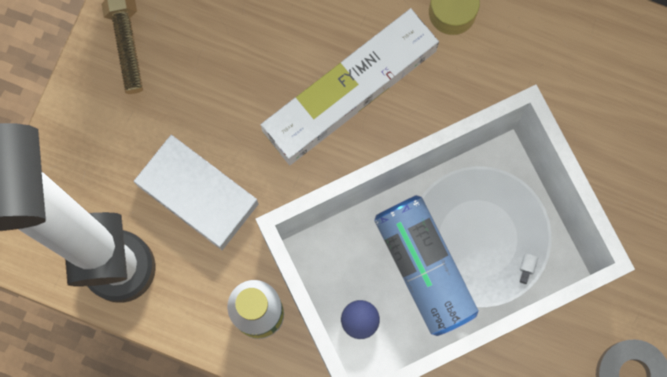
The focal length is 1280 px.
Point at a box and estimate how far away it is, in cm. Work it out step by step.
Pixel: (350, 86)
Edges: (274, 145), (426, 26)
Size in the image = √((426 - 274)² + (145 - 26)²) = 193 px
Real size ≈ 20.2 cm
Distance = focal length × real size / size in the image = 1280 × 20.2 / 193 = 134.0 cm
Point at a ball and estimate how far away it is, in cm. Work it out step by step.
Pixel: (360, 320)
Edges: (340, 319), (379, 319)
Size in the image = 379 - 340 = 39 px
Real size ≈ 3.9 cm
Distance = focal length × real size / size in the image = 1280 × 3.9 / 39 = 128.0 cm
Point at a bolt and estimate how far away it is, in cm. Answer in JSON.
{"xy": [124, 41], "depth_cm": 134.1}
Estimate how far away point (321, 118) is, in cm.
130.9
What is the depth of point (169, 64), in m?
1.36
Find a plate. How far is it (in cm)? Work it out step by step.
Pixel: (490, 230)
Edges: (465, 167), (527, 290)
Size in the image = √((527 - 465)² + (290 - 167)²) = 138 px
Real size ≈ 14.0 cm
Distance = focal length × real size / size in the image = 1280 × 14.0 / 138 = 129.9 cm
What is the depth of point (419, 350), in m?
1.30
